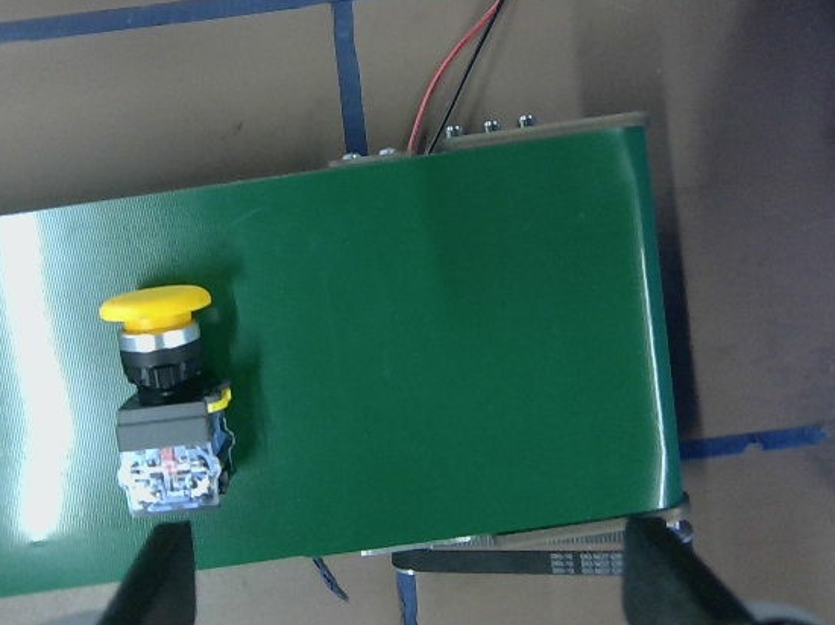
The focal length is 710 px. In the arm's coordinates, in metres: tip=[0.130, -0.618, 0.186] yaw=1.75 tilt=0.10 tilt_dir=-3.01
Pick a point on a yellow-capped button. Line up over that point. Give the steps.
Yellow-capped button: pixel (158, 310)
Spot straight below the gripper: (382, 425)
Error right in the image ≈ -0.081 m
Error up in the image ≈ 0.047 m
Image right, in the arm's axes = (cos(yaw), sin(yaw)) = (cos(1.75), sin(1.75)) = (-0.178, 0.984)
Image up, in the arm's axes = (-sin(yaw), cos(yaw)) = (-0.984, -0.178)
Move = error right * image right + error up * image up = -0.081 * (-0.178, 0.984) + 0.047 * (-0.984, -0.178) = (-0.032, -0.088) m
New position = tip + move = (0.130, -0.618) + (-0.032, -0.088) = (0.098, -0.706) m
Distance to move = sqrt((-0.032)^2 + (-0.088)^2) = 0.094 m
Lined up before moving (within 0.02 m)? 0.094 >= 0.02, so no
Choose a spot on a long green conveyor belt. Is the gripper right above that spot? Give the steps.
Long green conveyor belt: pixel (434, 332)
Spot straight below the gripper: (382, 425)
Error right in the image ≈ 0.021 m
Error up in the image ≈ 0.036 m
Image right, in the arm's axes = (cos(yaw), sin(yaw)) = (cos(1.75), sin(1.75)) = (-0.178, 0.984)
Image up, in the arm's axes = (-sin(yaw), cos(yaw)) = (-0.984, -0.178)
Move = error right * image right + error up * image up = 0.021 * (-0.178, 0.984) + 0.036 * (-0.984, -0.178) = (-0.039, 0.014) m
New position = tip + move = (0.130, -0.618) + (-0.039, 0.014) = (0.091, -0.604) m
Distance to move = sqrt((-0.039)^2 + 0.014^2) = 0.041 m
Lined up (within 0.02 m)? 0.041 >= 0.02, so no
